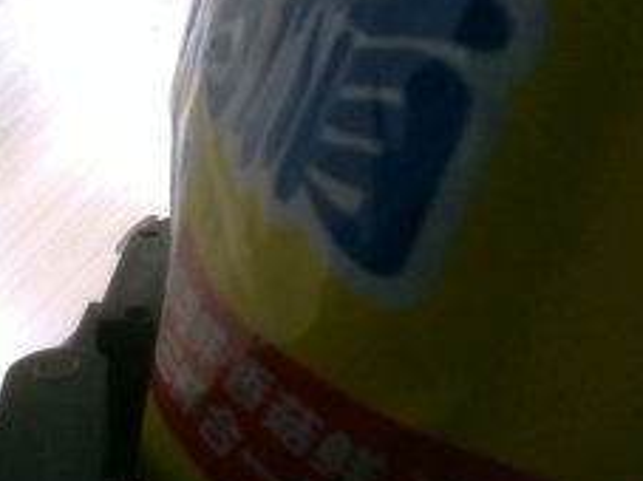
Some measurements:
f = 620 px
Prompt: Depth-wise, the spot at pixel [106, 185] or the spot at pixel [32, 91]: which comes first?
Response: The spot at pixel [32, 91].

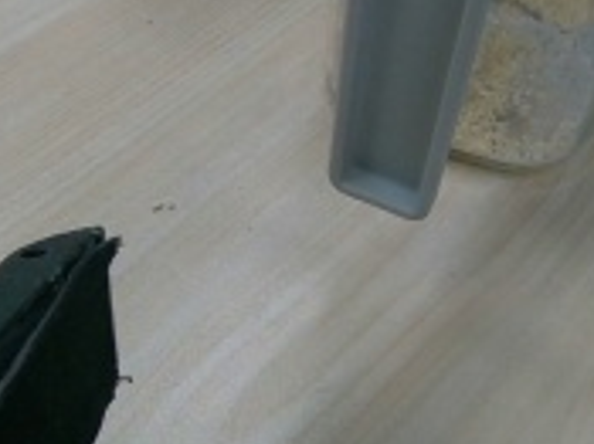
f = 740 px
Prompt: Depth-wise, the jar near [561, 45] or the spot at pixel [137, 208]: which comes first?
Response: The jar near [561, 45].

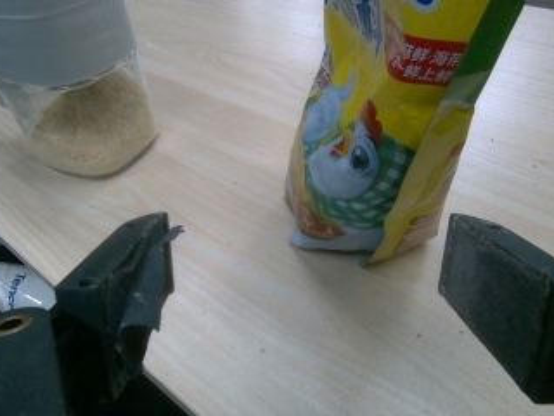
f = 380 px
Prompt: Depth-wise, the spot at pixel [153, 143] or the pouch near [376, 130]: which comes first?
Response: The pouch near [376, 130].

